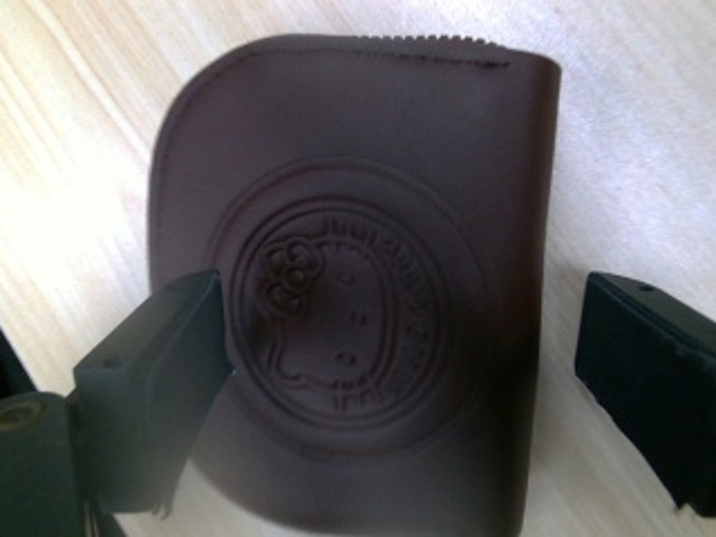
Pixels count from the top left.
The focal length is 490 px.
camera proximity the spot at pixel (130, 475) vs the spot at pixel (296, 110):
The spot at pixel (130, 475).
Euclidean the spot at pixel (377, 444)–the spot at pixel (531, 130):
7 cm.
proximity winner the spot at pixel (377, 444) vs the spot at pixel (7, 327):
The spot at pixel (377, 444).
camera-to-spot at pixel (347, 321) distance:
10 cm.
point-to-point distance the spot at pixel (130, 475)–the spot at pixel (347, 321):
5 cm.
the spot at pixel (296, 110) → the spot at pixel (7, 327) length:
14 cm.
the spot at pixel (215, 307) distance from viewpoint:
10 cm.
